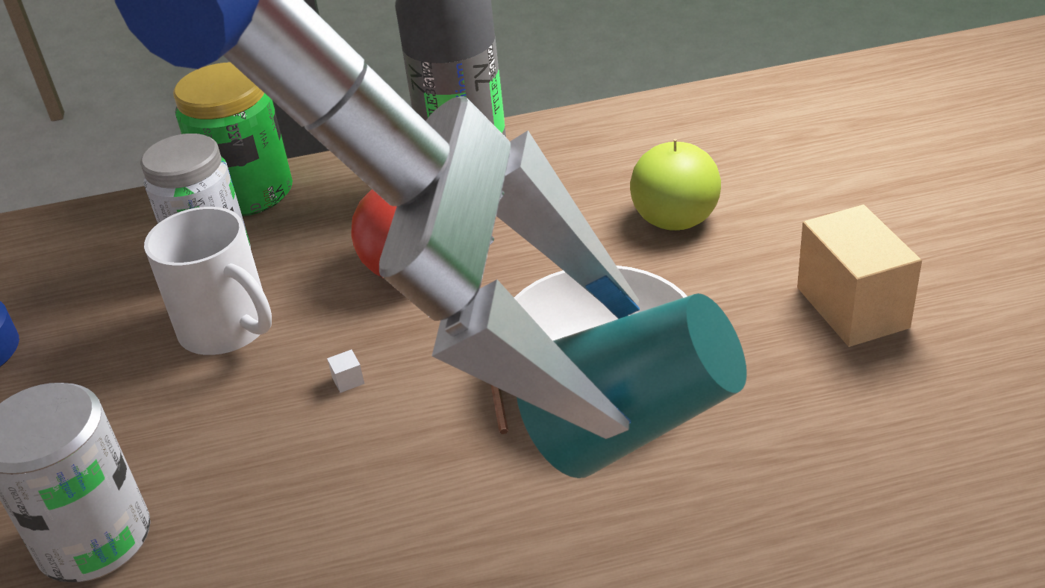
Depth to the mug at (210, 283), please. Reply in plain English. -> About 84.0 centimetres.
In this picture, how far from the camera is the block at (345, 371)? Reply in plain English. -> Approximately 82.6 centimetres.
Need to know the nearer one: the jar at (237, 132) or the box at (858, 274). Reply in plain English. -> The box, by the look of it.
